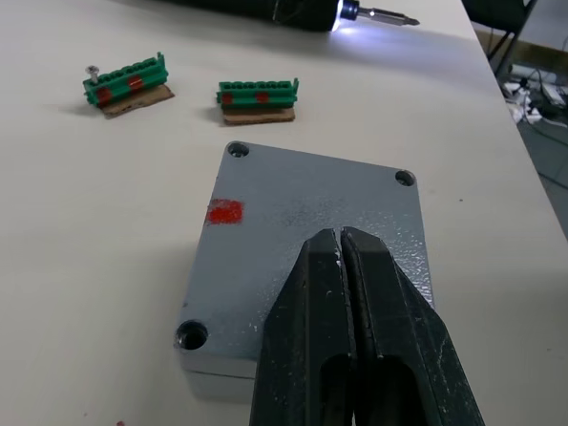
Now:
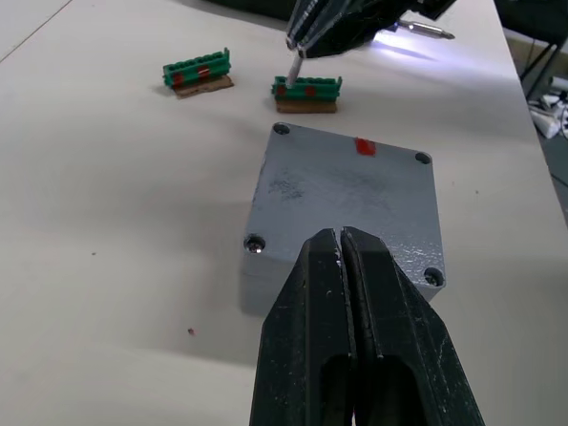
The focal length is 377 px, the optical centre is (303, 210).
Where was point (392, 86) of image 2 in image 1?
[356, 85]
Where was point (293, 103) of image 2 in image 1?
[243, 113]
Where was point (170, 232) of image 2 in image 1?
[92, 289]
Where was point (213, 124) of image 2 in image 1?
[148, 144]
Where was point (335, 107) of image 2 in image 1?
[293, 114]
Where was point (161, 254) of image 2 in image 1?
[81, 320]
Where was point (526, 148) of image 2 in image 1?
[506, 144]
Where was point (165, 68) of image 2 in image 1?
[86, 83]
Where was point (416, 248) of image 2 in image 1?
hidden
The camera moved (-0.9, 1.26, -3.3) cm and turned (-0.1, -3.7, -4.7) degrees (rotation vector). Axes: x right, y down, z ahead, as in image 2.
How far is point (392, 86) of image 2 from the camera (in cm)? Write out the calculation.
Same point in image 1: (356, 85)
Lens distortion: small
Corrected for the turn = (356, 85) rotated by (0.1, 3.7, 4.7) degrees = (391, 89)
Parallax in y = 89 - 86 = 3 px, too small to triangulate
Depth ≈ 28.3 cm
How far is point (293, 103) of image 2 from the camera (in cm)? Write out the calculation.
Same point in image 1: (243, 113)
Lens distortion: small
Corrected for the turn = (243, 113) rotated by (0.1, 3.7, 4.7) degrees = (276, 109)
Parallax in x = 276 - 293 = -17 px
Pixels from centre = 276 - 303 = -27 px
Depth = (focal length * move right - pixels from centre * move ahead) / parallax = (377 * (-0.9) - (-27) * (-3.3)) / (-17) = (-339.3 - 89.1) / (-17) = -428.4 / (-17) = 25.2 cm
